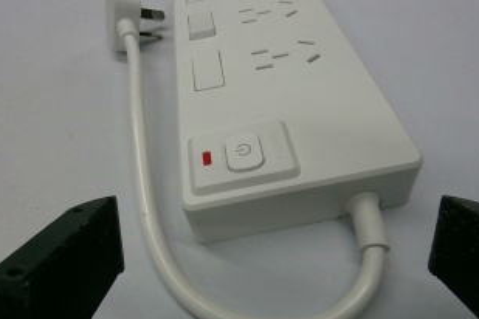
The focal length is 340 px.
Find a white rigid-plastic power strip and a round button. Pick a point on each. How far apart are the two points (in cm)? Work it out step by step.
White rigid-plastic power strip: at (281, 99), depth ≈ 14.1 cm
Round button: at (245, 149), depth ≈ 12.3 cm
Offset across the image ≈ 2.7 cm
Depth offset = 14.1 - 12.3 = 1.8 cm
Straight-line distance = sqrt(offset across the image^2 + depth offset^2) = sqrt(2.7^2 + 1.8^2) = 3.2 cm
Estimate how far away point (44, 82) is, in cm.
21.6
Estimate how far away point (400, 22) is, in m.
0.209
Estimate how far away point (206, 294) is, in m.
0.121
